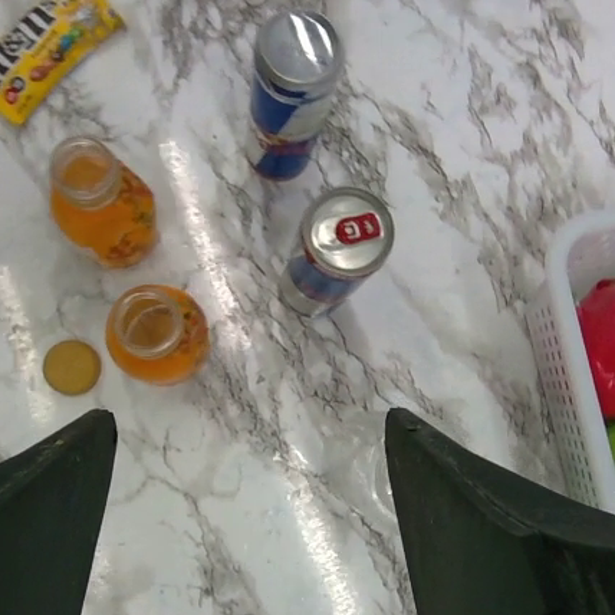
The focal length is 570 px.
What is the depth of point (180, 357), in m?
0.341
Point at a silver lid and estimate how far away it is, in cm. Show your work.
Pixel: (348, 226)
Edge pixels: (301, 232), (392, 232)
Span in pixels = 392 - 301 = 91 px
Actual span ≈ 5.1 cm
Depth = focal length · actual span / span in pixels = 570 · 5.1 / 91 = 31.9 cm
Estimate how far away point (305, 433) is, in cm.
42.7
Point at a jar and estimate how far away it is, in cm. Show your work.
Pixel: (102, 207)
Edge pixels: (68, 236), (130, 171)
Span in pixels = √((130 - 68)² + (236 - 171)²) = 90 px
Actual span ≈ 5.7 cm
Depth = focal length · actual span / span in pixels = 570 · 5.7 / 90 = 36.1 cm
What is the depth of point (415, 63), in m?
0.473
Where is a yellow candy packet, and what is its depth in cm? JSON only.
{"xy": [16, 68], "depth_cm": 42.4}
